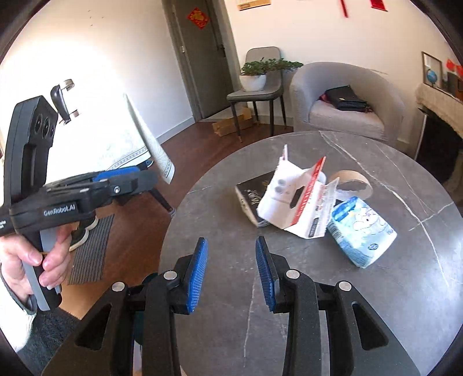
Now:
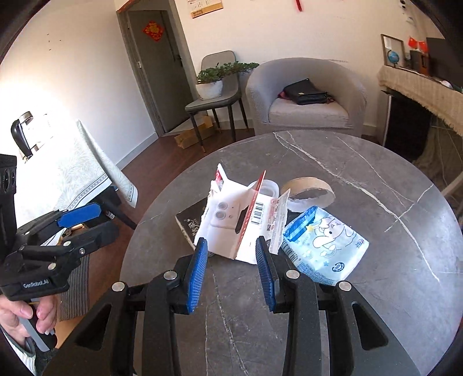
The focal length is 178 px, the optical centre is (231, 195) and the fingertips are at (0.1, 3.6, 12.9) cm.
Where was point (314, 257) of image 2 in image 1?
[354, 237]
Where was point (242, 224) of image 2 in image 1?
[297, 200]
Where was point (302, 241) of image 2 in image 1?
[344, 223]
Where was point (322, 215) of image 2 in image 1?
[361, 205]
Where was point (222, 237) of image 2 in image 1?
[278, 209]
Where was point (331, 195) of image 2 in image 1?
[369, 190]
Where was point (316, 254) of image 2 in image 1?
[355, 235]
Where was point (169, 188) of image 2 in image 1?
[220, 165]
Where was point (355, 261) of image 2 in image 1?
[386, 244]
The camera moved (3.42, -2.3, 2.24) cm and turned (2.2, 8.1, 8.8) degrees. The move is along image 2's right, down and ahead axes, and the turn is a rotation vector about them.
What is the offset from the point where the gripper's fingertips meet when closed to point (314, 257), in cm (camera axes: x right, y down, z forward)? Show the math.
In image 1: (354, 237)
Lens distortion: too large to triangulate
Depth ≈ 13.2 cm
Right of the camera ≈ 7.0 cm
Down from the camera ≈ 5.3 cm
From the fingertips = (right, down, depth) - fingertips = (7.0, 5.3, 13.2) - (0.1, 3.6, 12.9) = (6.9, 1.7, 0.3) cm
Would closing now pinch that exact spot? no
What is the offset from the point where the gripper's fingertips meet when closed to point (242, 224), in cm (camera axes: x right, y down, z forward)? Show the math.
In image 1: (297, 200)
Lens distortion: too large to triangulate
Depth ≈ 16.2 cm
Right of the camera = (x - centre x) × depth / focal length = (242 - 231) × 16.2 / 178 = 1.0 cm
Down from the camera = (y - centre y) × depth / focal length = (224 - 195) × 16.2 / 178 = 2.6 cm
From the fingertips = (right, down, depth) - fingertips = (1.0, 2.6, 16.2) - (0.1, 3.6, 12.9) = (0.9, -1.0, 3.3) cm
Would closing now pinch that exact spot? no
